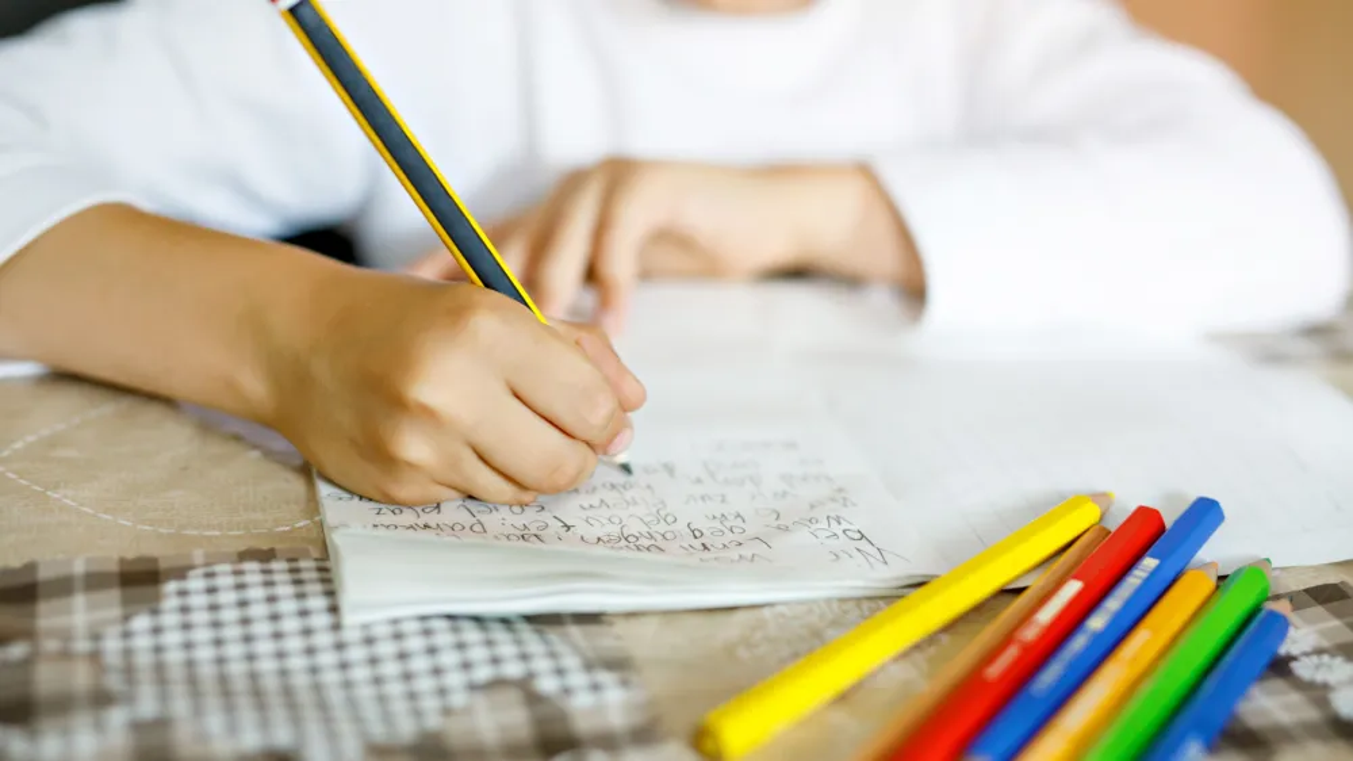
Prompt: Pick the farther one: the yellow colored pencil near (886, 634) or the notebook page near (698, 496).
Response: notebook page

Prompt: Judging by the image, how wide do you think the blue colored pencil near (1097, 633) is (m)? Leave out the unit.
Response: 0.009

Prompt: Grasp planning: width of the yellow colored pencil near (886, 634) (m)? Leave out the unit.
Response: 0.009

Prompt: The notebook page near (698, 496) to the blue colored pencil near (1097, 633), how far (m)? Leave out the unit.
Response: 0.121

